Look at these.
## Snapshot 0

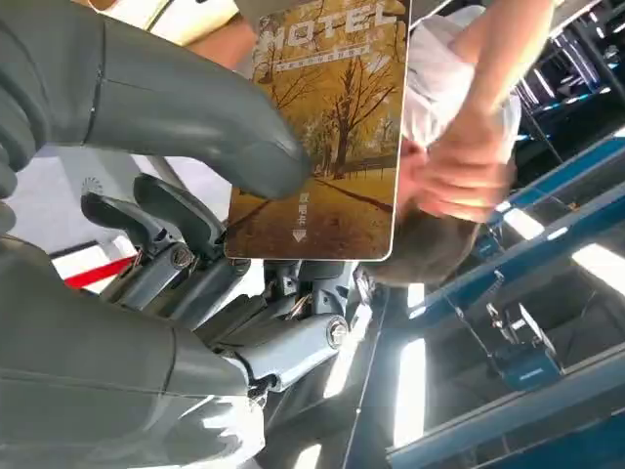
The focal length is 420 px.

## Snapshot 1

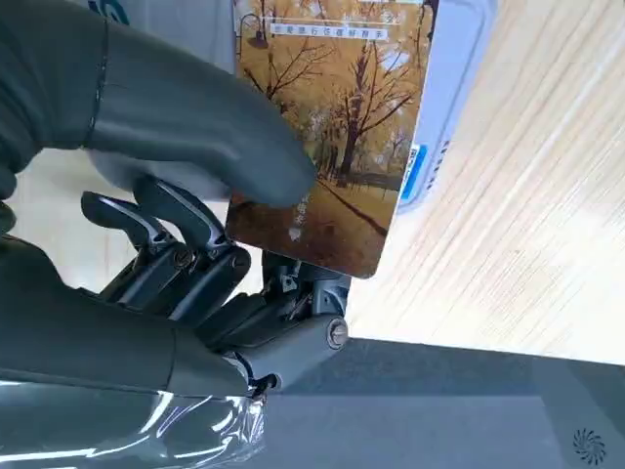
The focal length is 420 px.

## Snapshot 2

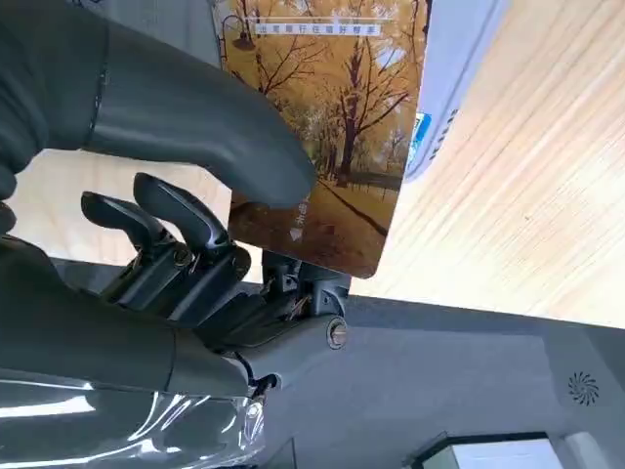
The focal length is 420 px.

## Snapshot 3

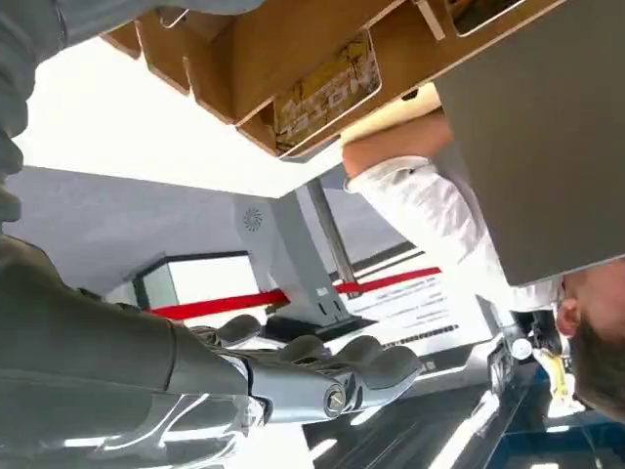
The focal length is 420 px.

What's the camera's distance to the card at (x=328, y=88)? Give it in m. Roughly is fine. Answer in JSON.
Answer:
{"value_m": 0.2}
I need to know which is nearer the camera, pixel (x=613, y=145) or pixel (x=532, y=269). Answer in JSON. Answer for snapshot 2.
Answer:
{"value": "pixel (x=613, y=145)"}
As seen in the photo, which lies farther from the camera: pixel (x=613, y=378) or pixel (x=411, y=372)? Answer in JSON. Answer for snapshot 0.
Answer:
{"value": "pixel (x=411, y=372)"}
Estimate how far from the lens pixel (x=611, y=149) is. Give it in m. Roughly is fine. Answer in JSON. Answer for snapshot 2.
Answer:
{"value_m": 0.2}
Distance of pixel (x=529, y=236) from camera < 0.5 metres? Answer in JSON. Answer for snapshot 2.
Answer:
{"value": true}
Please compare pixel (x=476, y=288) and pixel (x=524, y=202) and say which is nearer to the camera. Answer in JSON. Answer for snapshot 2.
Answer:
{"value": "pixel (x=524, y=202)"}
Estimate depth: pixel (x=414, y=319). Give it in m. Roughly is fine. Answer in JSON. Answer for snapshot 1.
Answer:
{"value_m": 0.3}
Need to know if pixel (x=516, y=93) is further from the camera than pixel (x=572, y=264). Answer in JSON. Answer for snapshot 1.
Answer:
{"value": false}
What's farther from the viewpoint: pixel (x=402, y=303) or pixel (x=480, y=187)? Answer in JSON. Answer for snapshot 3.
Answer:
{"value": "pixel (x=402, y=303)"}
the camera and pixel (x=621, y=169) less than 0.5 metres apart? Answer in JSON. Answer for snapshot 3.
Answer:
{"value": true}
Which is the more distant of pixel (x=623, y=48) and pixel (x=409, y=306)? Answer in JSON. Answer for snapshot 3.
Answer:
{"value": "pixel (x=409, y=306)"}
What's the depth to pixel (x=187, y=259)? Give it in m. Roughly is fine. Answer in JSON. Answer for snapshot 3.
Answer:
{"value_m": 3.6}
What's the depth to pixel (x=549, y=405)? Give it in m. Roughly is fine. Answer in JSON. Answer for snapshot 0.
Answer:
{"value_m": 2.3}
